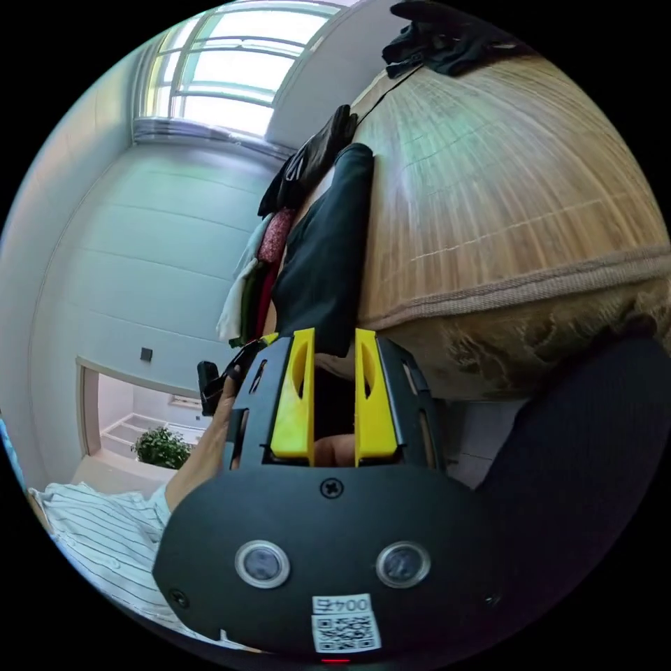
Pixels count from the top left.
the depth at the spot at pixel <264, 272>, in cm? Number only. 83.8
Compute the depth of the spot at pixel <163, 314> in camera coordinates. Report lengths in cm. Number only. 124.2
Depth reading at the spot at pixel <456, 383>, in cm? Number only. 15.5
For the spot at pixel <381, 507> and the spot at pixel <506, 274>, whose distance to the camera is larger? spot at pixel <506, 274>
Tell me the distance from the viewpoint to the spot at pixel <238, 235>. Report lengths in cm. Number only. 162.2
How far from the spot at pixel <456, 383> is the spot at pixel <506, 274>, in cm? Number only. 10.7
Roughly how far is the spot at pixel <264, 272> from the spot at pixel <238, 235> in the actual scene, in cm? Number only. 123.1
